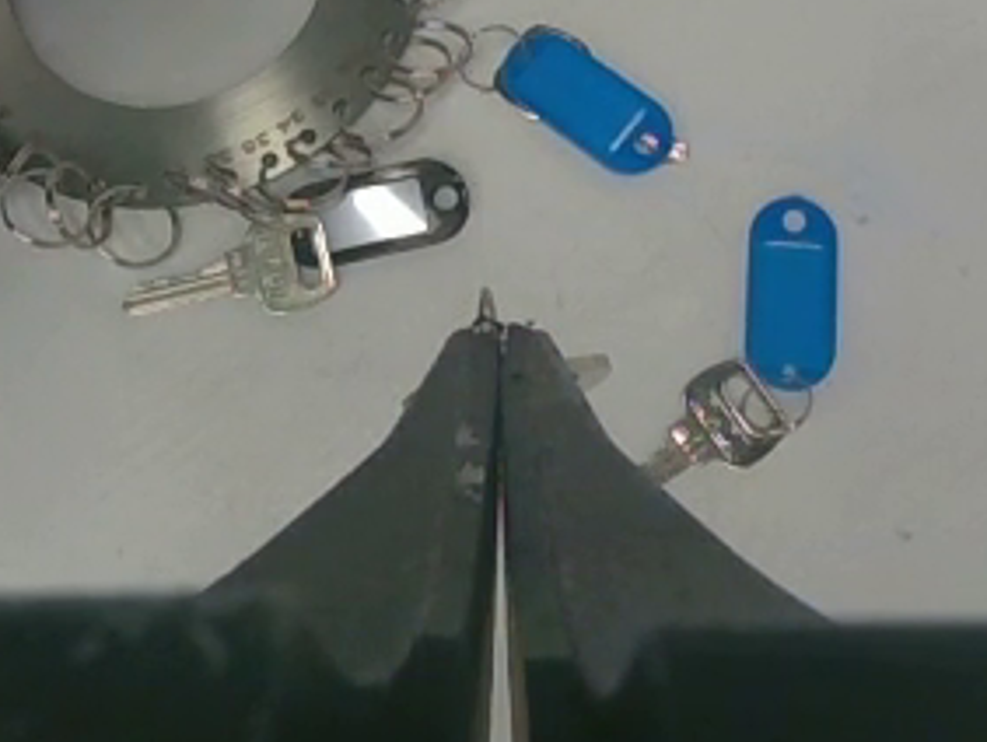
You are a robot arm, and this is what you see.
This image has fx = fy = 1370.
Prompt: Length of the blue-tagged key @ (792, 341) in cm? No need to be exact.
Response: 5cm.

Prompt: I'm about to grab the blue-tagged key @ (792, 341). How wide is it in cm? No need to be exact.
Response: 2cm.

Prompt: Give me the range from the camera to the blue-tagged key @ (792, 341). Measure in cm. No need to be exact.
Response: 33cm.

